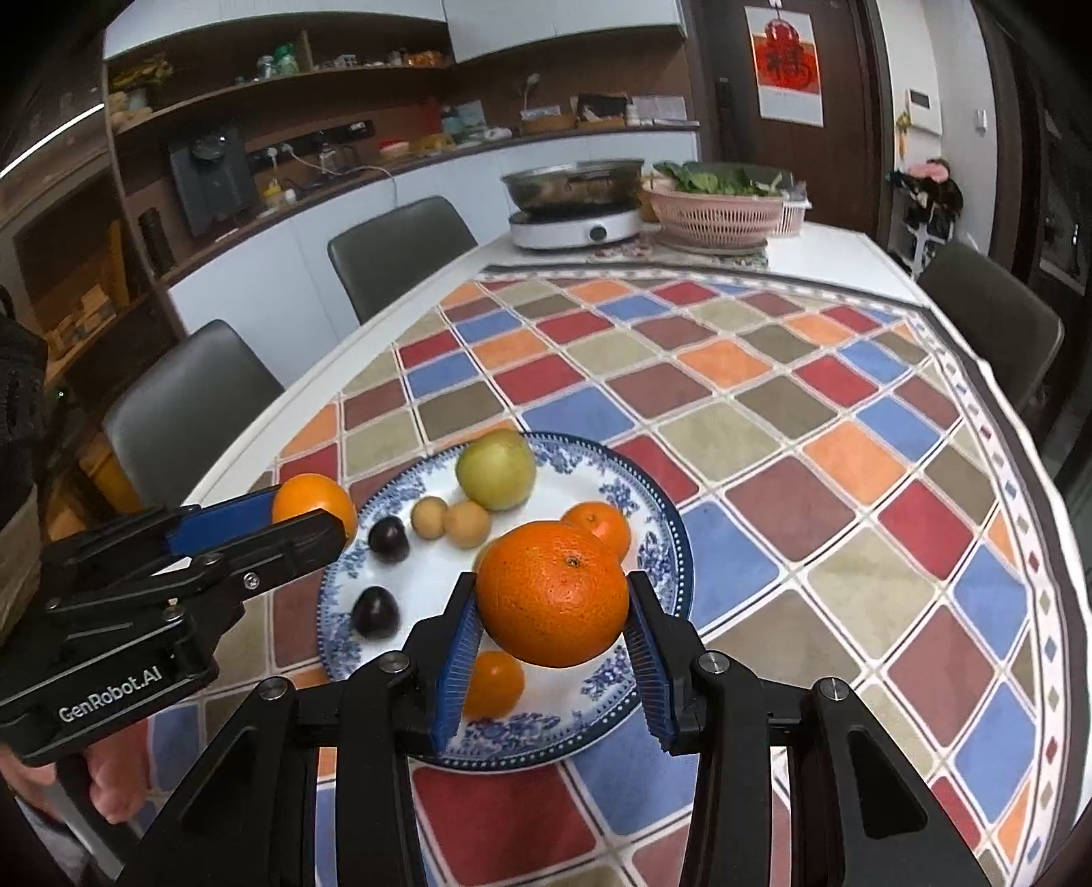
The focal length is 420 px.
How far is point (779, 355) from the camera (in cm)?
35.3
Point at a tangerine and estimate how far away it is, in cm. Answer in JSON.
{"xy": [551, 586], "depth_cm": 9.9}
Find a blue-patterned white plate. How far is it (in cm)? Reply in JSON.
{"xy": [566, 709], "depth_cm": 16.7}
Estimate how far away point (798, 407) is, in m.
0.297
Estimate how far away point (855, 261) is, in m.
0.550
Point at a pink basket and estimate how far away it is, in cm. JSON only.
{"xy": [707, 220], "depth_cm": 51.0}
